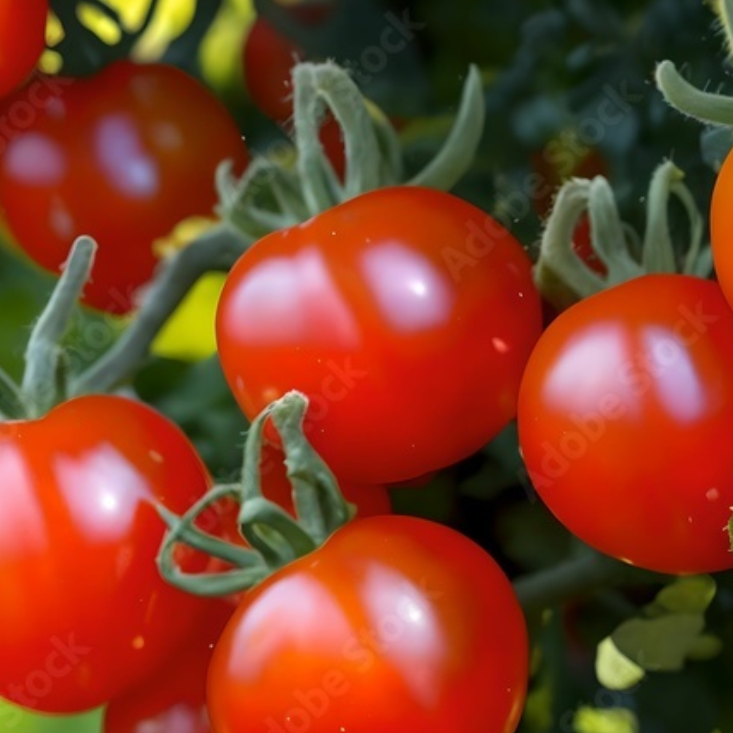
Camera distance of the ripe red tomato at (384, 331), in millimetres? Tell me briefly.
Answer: It's 342 mm away.
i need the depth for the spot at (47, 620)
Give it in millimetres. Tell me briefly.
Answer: That's 356 mm.
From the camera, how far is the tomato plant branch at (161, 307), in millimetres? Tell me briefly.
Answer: 375 mm from the camera.
